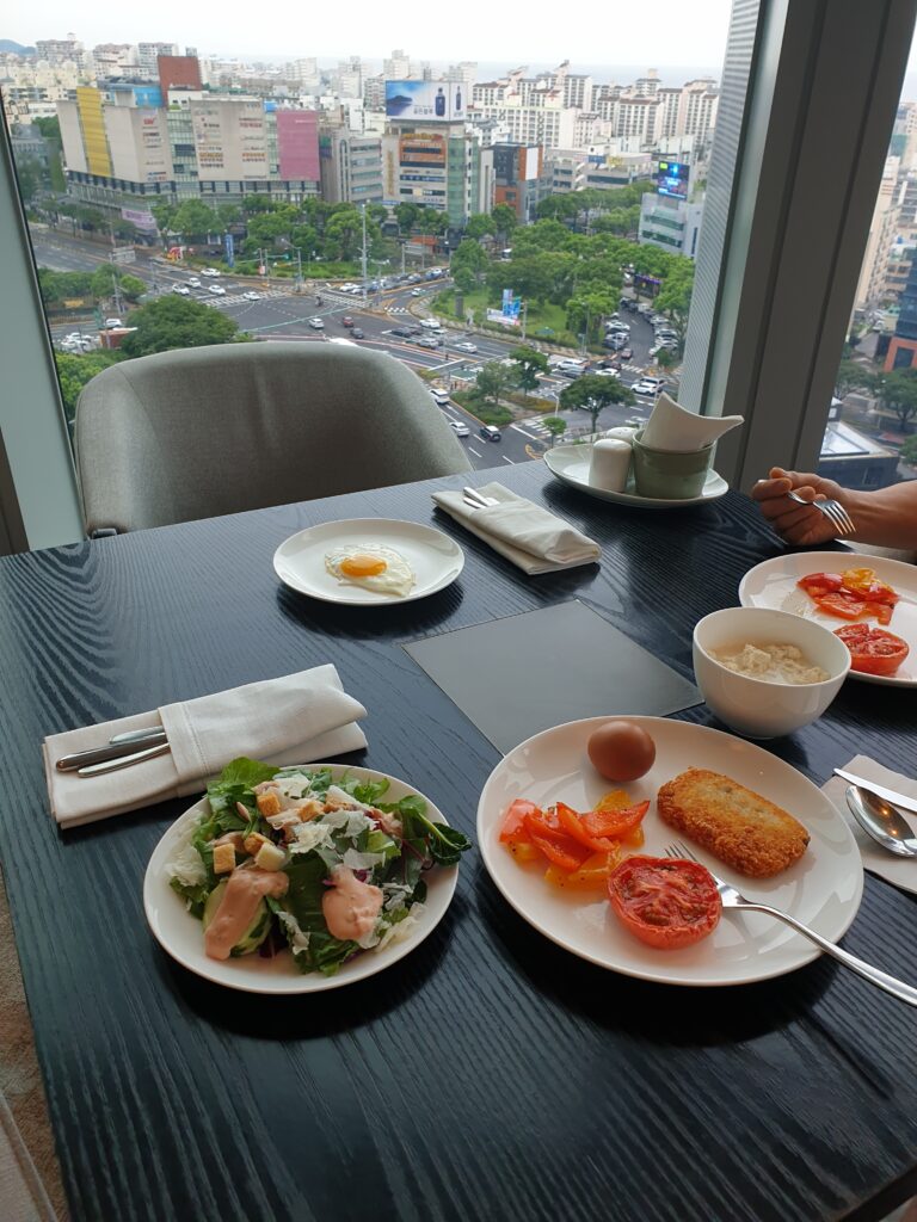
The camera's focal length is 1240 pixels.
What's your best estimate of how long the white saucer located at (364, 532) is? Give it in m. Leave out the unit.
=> 0.186
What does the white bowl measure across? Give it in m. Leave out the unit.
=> 0.115
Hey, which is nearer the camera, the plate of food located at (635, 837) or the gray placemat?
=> plate of food
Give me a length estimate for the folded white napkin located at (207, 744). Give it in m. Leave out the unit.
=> 0.238
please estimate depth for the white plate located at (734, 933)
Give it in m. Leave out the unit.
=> 0.774
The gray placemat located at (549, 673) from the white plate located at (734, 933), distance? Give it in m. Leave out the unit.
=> 0.316
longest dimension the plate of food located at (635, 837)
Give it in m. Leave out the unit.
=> 0.262
